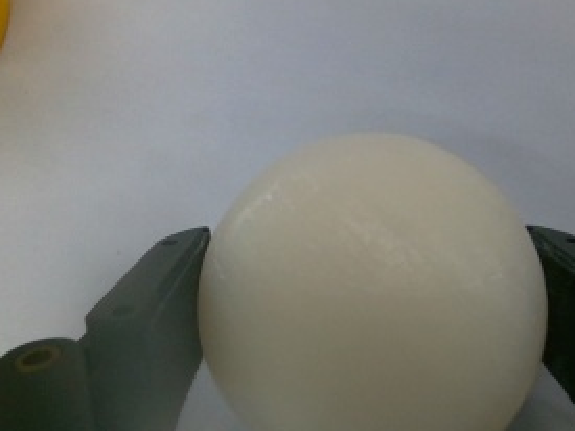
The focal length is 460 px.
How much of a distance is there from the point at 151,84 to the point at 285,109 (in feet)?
0.14

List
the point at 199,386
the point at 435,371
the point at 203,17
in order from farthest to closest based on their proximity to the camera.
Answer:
1. the point at 203,17
2. the point at 199,386
3. the point at 435,371

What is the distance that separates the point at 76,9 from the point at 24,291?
3.66 inches

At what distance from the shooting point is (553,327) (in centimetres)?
8.0

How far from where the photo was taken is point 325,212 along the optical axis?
75 millimetres

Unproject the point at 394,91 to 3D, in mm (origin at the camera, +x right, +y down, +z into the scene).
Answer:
(31, -35, 128)

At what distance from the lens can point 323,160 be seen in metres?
0.08

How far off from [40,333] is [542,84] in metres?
0.16

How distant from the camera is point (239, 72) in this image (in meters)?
0.14

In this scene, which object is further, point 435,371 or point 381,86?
point 381,86

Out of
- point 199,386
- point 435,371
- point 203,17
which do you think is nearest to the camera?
point 435,371

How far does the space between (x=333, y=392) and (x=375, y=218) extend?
2.9 centimetres

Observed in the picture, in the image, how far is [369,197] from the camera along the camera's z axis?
0.07m

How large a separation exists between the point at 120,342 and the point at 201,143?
0.08 metres

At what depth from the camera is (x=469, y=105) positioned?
123 millimetres

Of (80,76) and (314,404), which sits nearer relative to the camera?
(314,404)

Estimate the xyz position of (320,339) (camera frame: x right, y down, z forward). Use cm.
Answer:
(0.6, 2.0, 7.2)

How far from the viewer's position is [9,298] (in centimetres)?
13.8

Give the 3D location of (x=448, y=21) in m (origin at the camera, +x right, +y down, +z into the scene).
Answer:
(0.047, -0.056, 0.130)

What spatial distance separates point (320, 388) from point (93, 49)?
0.13 m

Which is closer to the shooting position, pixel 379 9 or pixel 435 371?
pixel 435 371

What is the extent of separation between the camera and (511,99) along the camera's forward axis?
121mm

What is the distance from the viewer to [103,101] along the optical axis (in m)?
0.15
